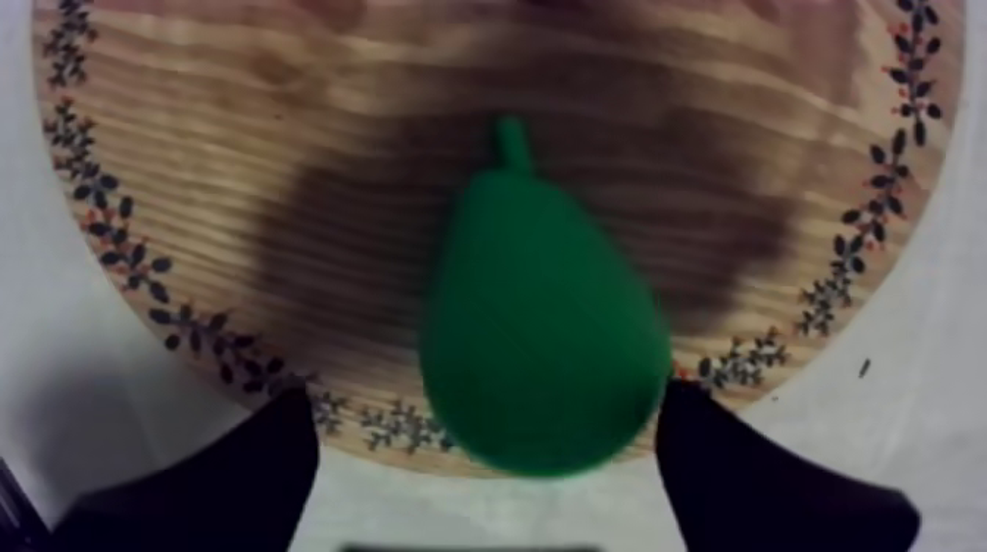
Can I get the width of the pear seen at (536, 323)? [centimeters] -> 5.9 centimeters
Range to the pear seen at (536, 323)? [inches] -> 5.0 inches
